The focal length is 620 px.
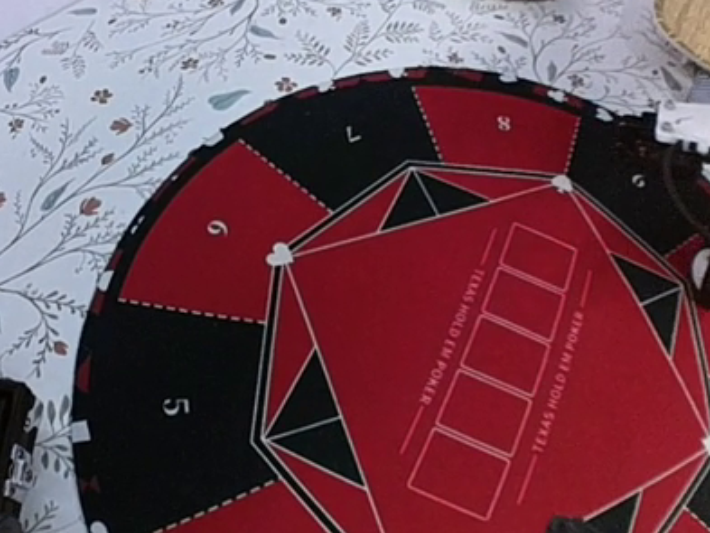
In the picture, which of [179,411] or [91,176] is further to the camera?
[91,176]

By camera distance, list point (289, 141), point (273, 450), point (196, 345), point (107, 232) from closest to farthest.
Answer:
point (273, 450) → point (196, 345) → point (107, 232) → point (289, 141)

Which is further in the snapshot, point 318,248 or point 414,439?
point 318,248

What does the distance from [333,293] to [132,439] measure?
13.9 centimetres

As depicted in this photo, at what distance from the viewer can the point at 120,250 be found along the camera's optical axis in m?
0.357

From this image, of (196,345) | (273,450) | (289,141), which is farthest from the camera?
(289,141)

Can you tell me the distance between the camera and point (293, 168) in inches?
15.78

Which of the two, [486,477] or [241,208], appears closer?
[486,477]

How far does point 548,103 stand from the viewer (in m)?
0.458

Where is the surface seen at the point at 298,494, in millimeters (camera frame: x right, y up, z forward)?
(-26, -114, 292)

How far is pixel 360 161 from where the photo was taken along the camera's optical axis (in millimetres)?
409

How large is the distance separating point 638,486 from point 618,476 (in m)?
0.014

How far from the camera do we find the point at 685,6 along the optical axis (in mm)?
543

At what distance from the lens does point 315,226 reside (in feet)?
1.239

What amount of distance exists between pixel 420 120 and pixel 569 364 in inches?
7.93

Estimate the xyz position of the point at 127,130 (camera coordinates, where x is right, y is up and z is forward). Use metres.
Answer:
(-0.162, 0.097, 0.412)

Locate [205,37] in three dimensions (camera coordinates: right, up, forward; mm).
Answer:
(-121, 190, 473)

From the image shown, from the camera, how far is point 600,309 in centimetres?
36.3

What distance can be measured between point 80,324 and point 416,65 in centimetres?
31.7

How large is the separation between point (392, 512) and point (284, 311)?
0.414 ft

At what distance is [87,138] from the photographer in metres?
0.406

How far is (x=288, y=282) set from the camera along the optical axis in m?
0.356

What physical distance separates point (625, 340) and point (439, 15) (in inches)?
12.67
